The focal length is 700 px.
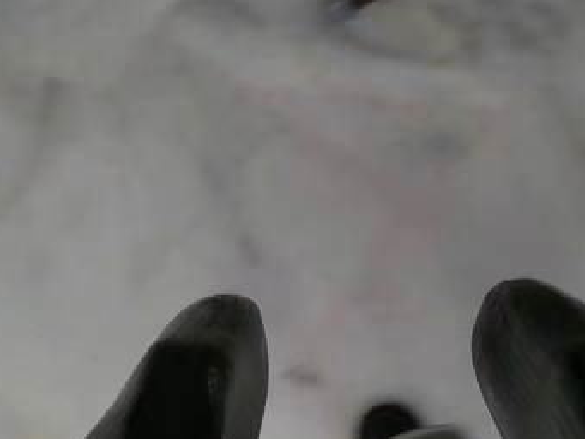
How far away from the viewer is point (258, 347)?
0.100 meters

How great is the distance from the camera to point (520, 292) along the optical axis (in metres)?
0.094

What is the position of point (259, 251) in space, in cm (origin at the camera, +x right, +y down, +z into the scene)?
(-3.0, 3.0, 65.3)

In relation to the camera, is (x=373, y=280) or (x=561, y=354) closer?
(x=561, y=354)

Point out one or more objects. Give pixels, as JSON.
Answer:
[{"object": "pale floor", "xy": [28, 115]}]

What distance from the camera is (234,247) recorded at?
0.656 meters

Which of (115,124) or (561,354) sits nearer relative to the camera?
(561,354)

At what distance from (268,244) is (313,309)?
0.241ft

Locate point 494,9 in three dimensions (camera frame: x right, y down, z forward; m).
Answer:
(0.200, -0.207, 0.696)

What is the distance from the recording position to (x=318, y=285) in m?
0.644

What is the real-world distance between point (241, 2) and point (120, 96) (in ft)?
0.523

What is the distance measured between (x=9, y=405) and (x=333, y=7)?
0.497 meters

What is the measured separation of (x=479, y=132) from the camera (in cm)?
65.5

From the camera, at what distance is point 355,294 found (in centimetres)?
63.9

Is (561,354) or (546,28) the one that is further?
(546,28)

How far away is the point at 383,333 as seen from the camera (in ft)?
2.072

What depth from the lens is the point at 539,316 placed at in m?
0.082

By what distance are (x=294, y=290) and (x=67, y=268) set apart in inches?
8.64
